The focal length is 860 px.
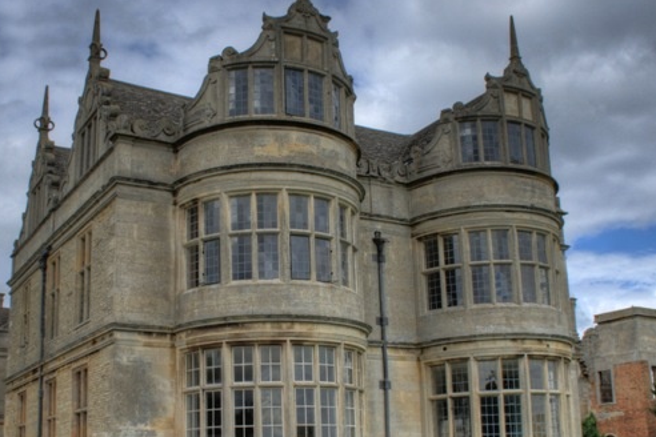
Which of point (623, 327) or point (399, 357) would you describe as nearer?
point (399, 357)

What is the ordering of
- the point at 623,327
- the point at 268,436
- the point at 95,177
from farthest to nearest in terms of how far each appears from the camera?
the point at 623,327
the point at 95,177
the point at 268,436

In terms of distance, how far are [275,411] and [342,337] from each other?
104 inches

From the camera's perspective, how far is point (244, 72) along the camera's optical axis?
23703 millimetres

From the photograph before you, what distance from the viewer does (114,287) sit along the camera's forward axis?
22.7 meters

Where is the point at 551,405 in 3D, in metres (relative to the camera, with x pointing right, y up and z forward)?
(6.61, -5.55, 25.56)

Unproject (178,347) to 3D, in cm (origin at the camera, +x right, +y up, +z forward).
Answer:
(-398, -341, 2261)

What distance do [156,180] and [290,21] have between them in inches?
226

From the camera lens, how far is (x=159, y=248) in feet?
77.3

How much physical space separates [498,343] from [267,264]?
7.81 metres

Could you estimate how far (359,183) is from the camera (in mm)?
24804

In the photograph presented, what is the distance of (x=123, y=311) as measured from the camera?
22.5m

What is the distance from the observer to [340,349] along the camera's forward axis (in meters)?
22.1

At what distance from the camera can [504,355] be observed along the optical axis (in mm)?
25452

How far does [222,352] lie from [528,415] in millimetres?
9369

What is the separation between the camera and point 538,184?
27.8 metres

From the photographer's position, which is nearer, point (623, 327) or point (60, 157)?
point (60, 157)

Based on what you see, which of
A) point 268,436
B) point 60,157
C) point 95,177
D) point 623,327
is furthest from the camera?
point 623,327

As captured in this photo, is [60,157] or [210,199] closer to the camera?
[210,199]

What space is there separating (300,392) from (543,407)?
820 centimetres

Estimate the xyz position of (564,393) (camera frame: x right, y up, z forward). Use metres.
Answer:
(7.10, -5.27, 25.95)

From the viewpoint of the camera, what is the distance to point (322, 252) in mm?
22779

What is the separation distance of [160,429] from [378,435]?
6.72 meters
